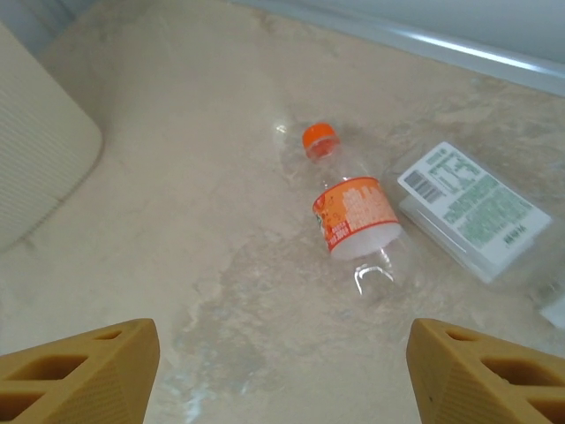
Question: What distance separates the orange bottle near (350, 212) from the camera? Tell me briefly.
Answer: Looks like 24.7 cm.

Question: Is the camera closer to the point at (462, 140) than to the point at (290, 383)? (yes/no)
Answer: No.

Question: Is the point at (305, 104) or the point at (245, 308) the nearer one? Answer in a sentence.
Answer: The point at (245, 308) is nearer the lens.

